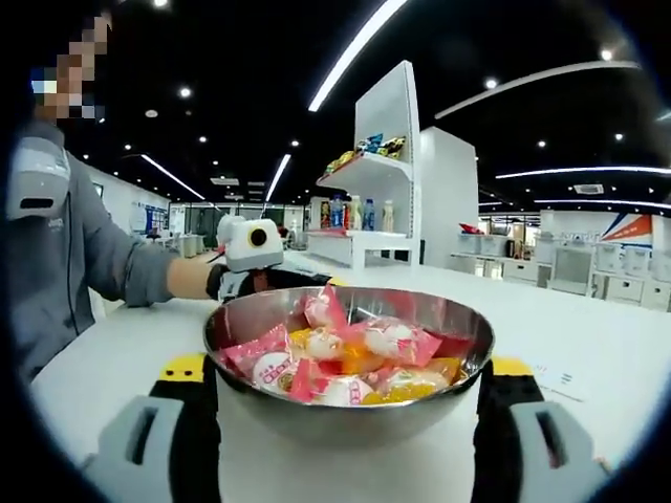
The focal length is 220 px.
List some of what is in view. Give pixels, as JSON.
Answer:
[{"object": "small paper slip", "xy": [560, 380]}]

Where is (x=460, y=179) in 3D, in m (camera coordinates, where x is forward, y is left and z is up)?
(2.824, -1.712, 1.079)

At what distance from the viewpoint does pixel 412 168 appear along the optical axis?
106.5 centimetres

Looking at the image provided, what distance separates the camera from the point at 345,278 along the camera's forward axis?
749 millimetres

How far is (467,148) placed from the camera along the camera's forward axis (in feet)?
9.540

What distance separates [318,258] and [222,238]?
1.040 m

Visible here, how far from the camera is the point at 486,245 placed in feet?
6.956

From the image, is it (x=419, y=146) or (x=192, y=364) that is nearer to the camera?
(x=192, y=364)

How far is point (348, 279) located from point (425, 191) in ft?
7.750

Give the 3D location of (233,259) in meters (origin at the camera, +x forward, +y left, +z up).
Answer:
(0.255, 0.141, -0.009)

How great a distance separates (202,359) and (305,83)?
3.166 metres

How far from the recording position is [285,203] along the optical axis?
6.568 meters

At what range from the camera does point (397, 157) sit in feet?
3.659

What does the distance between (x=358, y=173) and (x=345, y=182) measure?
0.236 metres

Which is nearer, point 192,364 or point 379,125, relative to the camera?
point 192,364

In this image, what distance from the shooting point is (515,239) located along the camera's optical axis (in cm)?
183.7

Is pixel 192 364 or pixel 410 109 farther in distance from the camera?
pixel 410 109

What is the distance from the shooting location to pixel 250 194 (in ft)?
20.554
